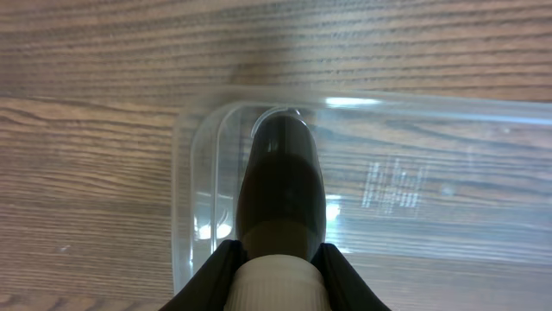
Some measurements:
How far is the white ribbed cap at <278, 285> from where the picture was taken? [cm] Approximately 6.7 cm.
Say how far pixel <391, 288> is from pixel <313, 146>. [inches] ~5.4 in
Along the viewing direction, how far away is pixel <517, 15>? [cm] Roughly 16.9 cm from the viewpoint.
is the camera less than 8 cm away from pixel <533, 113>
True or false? False
